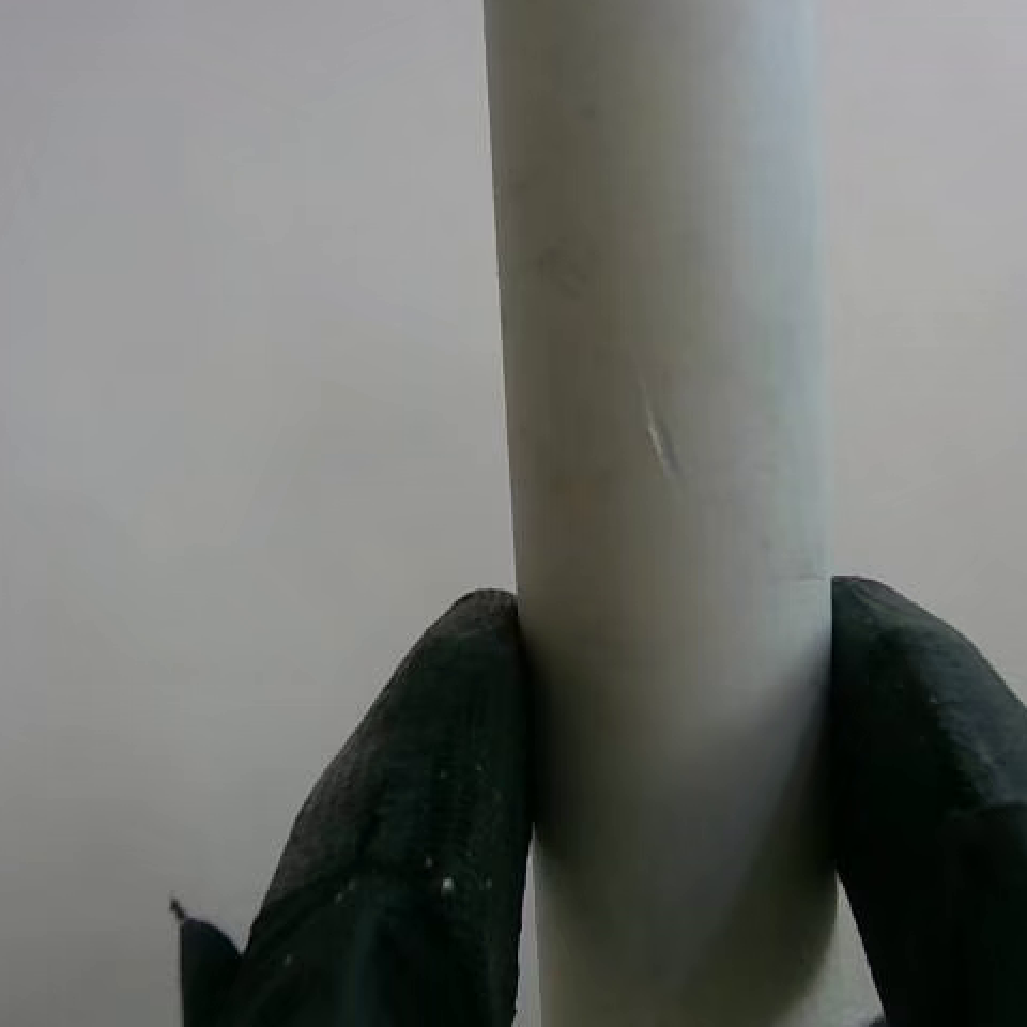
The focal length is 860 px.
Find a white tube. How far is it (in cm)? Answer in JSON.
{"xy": [653, 123], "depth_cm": 7.1}
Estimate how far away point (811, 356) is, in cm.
7.9
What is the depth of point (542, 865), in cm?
8.8
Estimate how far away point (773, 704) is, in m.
0.078
